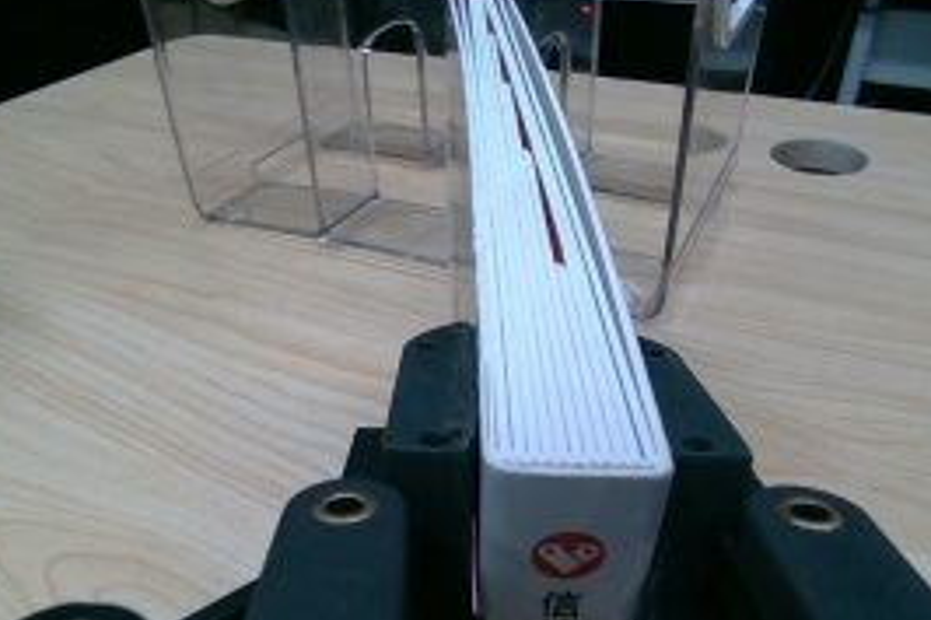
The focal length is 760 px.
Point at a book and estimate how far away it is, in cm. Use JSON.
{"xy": [554, 299], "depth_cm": 9.0}
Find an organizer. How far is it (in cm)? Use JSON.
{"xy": [309, 106], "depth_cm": 31.6}
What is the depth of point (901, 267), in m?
0.32
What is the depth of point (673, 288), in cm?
29.5
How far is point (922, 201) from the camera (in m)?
0.36
